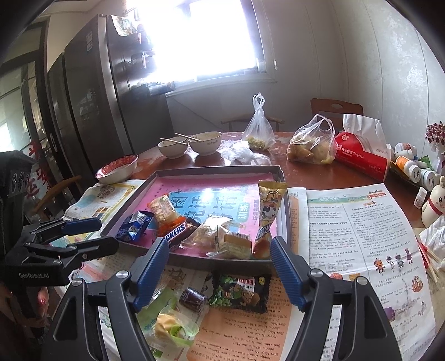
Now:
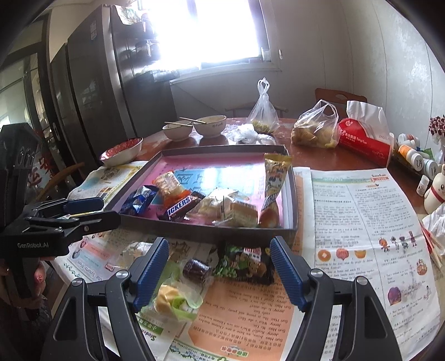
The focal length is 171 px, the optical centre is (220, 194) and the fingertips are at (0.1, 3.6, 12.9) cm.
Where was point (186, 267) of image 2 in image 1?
[182, 296]
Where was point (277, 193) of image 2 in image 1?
[271, 223]
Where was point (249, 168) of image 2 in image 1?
[244, 190]
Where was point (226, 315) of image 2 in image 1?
[222, 340]
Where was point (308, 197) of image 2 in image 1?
[303, 221]
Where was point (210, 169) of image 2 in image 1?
[205, 191]
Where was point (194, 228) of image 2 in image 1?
[189, 259]
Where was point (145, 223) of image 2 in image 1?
[141, 250]
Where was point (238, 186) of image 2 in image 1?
[233, 211]
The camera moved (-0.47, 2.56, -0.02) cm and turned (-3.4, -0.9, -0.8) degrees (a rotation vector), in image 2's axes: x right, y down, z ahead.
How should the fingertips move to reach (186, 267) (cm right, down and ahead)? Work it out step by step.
Match in image 1: (182, 296)
Lens distortion: too large to triangulate
Estimated depth ≈ 17.1 cm
Right of the camera ≈ -3.7 cm
Down from the camera ≈ 7.9 cm
Offset = (right, down, depth) − fingertips = (-3.7, 7.9, 17.1) − (0.1, 3.6, 12.9) = (-3.8, 4.3, 4.2) cm
Between the fingers? no
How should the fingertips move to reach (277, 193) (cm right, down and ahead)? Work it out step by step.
Match in image 1: (271, 223)
Lens distortion: too large to triangulate
Estimated depth ≈ 19.8 cm
Right of the camera ≈ 6.8 cm
Down from the camera ≈ -0.1 cm
Offset = (right, down, depth) − fingertips = (6.8, -0.1, 19.8) − (0.1, 3.6, 12.9) = (6.7, -3.7, 6.9) cm
Between the fingers? no
